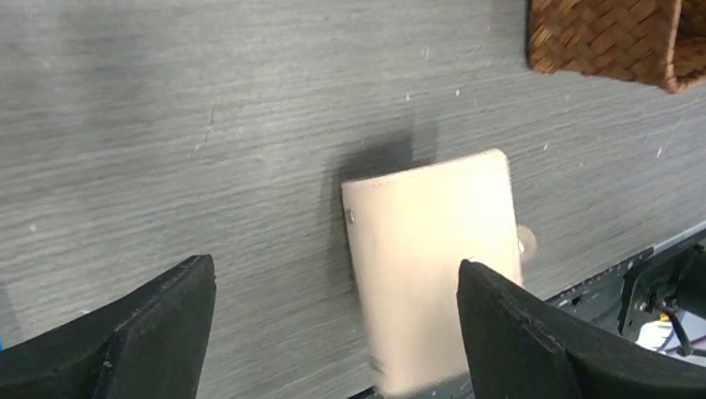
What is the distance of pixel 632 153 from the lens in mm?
414

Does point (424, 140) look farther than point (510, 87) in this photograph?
No

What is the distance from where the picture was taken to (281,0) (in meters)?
0.210

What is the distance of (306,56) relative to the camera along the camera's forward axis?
0.225 metres

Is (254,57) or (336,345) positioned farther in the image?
(336,345)

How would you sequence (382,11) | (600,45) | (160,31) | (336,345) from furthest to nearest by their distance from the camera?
(336,345)
(600,45)
(382,11)
(160,31)

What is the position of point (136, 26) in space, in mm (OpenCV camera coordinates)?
(-75, -60, 183)

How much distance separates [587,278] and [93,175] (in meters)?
0.388

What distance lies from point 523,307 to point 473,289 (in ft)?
0.100

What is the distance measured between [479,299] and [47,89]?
0.151 meters

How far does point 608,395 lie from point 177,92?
6.92 inches

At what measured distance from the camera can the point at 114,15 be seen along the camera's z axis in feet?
0.583

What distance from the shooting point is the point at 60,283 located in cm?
19.7

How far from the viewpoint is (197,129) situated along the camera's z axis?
208 mm

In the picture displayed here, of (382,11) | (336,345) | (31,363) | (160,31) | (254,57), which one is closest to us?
(31,363)

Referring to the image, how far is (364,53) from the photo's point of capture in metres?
0.242

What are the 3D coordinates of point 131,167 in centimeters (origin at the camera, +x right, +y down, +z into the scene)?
(-8.3, -1.2, 19.8)

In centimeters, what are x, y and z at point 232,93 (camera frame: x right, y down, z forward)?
(-4.8, -4.2, 21.2)

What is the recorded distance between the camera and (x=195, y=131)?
208mm

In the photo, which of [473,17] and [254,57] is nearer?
[254,57]

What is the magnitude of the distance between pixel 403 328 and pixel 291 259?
6.3 cm

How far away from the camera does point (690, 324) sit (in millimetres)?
546
